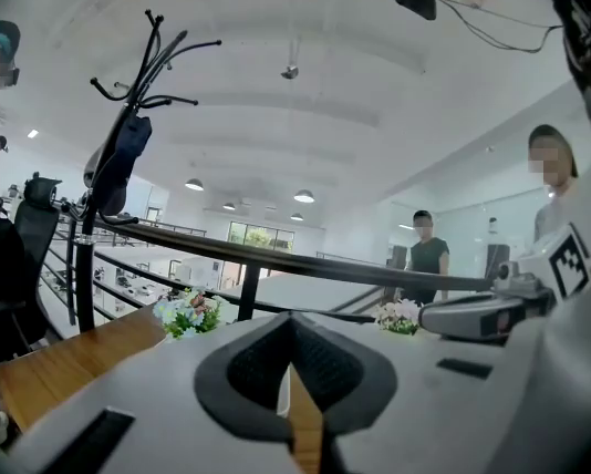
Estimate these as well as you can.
Q1. Pixel 390,306 — depth? In millimetres, please. Return JSON.
A1. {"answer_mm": 533}

Q2. quick check: pixel 289,261 or pixel 401,320 closer to cam? Return JSON.
A2. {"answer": "pixel 401,320"}

Q3. Identify whichever of pixel 179,310 and pixel 306,268 lies farther from the camera. Return JSON.
A3. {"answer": "pixel 306,268"}

Q4. how far away is pixel 251,265 from the camera in this shot
In millimetres, please. Return JSON.
A4. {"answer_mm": 649}

Q5. Given 350 mm, is pixel 339,261 nearer the camera than that? Return JSON.
A5. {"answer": false}

